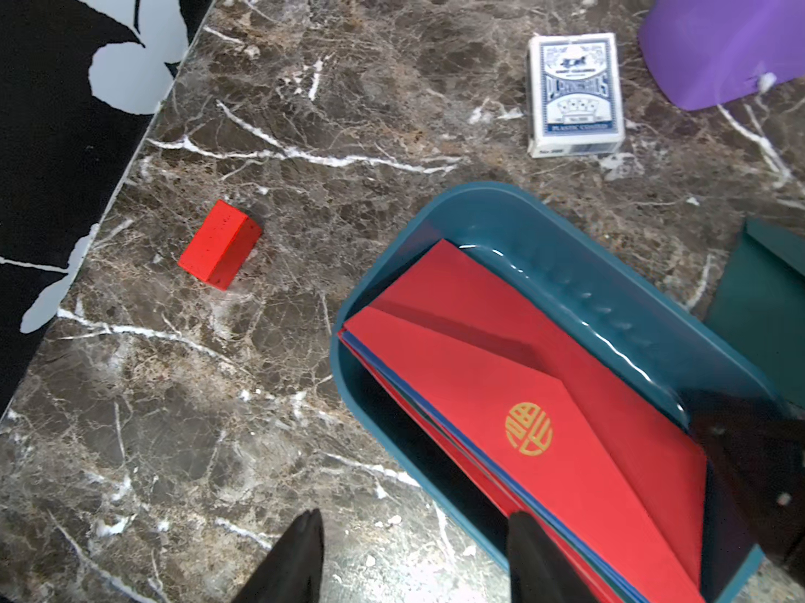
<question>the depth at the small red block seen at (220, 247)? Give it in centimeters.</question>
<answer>About 28.1 cm from the camera.</answer>
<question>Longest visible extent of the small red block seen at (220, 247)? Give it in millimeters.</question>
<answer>Best guess, 58 mm.</answer>
